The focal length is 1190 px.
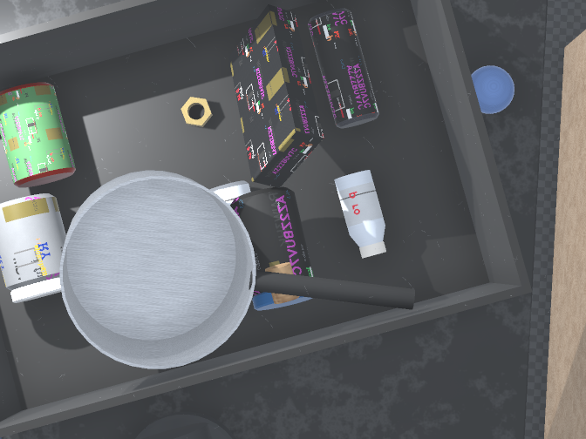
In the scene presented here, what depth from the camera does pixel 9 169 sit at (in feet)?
4.739

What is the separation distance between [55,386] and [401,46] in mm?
584

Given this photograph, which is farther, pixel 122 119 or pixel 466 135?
pixel 122 119

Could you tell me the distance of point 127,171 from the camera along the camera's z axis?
1442mm

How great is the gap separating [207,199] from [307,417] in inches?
11.84

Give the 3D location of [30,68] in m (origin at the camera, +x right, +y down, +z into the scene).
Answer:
(-0.304, -0.175, 1.380)

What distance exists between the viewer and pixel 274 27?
134.5 centimetres

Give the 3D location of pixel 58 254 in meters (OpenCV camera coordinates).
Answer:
(-0.270, 0.041, 1.374)

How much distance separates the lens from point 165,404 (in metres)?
1.434

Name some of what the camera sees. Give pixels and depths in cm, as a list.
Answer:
- nut (187, 107): 142.7 cm
- pot (174, 272): 133.3 cm
- jar (274, 236): 131.4 cm

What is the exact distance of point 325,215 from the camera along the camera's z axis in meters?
1.436

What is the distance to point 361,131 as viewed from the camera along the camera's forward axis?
4.722 feet

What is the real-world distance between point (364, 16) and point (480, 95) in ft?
0.574

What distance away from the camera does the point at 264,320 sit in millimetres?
1433

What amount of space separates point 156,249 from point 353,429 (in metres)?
0.329

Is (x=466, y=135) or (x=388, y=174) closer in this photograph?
(x=466, y=135)

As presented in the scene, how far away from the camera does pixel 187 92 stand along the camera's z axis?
144.4 centimetres
